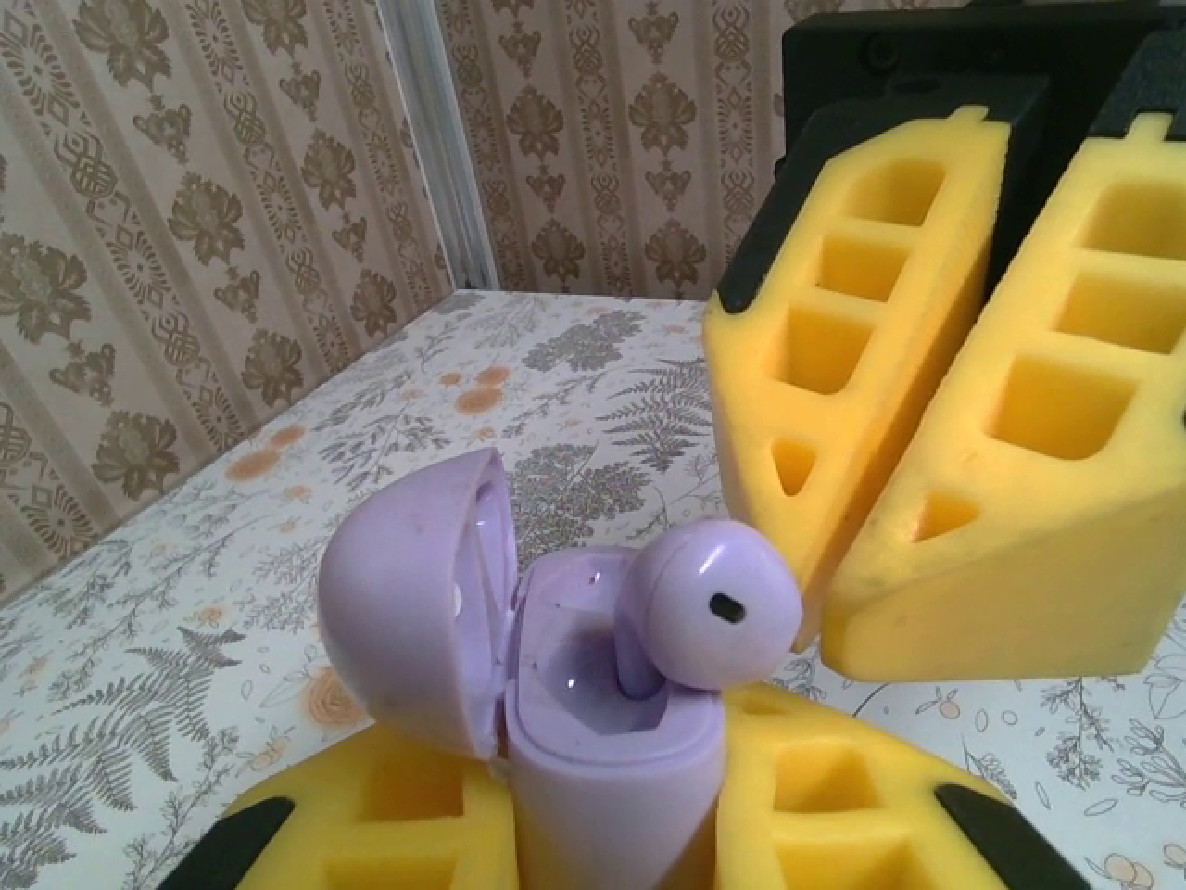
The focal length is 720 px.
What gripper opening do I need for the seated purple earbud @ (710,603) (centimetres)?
1.6
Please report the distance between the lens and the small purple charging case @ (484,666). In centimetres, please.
6.5
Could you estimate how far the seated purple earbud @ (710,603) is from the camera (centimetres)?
6.1
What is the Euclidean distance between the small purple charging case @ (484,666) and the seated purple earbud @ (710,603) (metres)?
0.021
